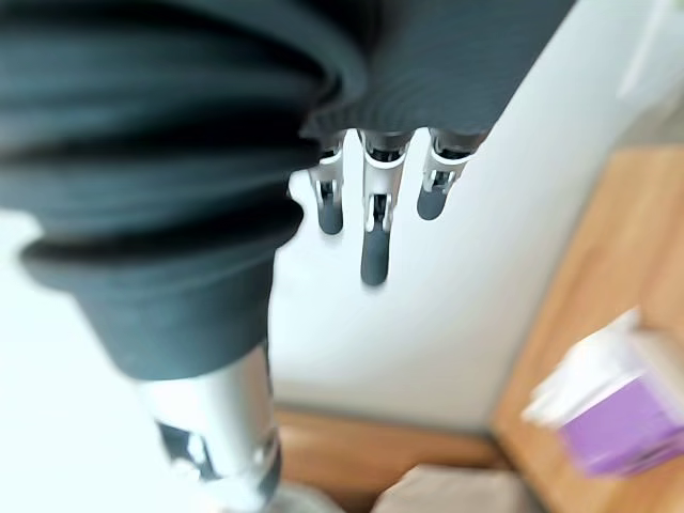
Input: Guess how far the surface at column 184, row 452 is from the lens. In inches, please. Leave out the unit.
Output: 3.5
Input: Which object, the surface at column 412, row 477 or the surface at column 193, row 455, has more distance to the camera?
Output: surface at column 412, row 477
Input: Not the pixel distance, the real one: how far is the surface at column 193, row 455 from the surface at column 412, row 477? In inches, please. Leave out the unit.
Output: 30.1
Input: Quick one: depth of the surface at column 428, row 126? In inches, please. Leave out the unit.
Output: 3.5
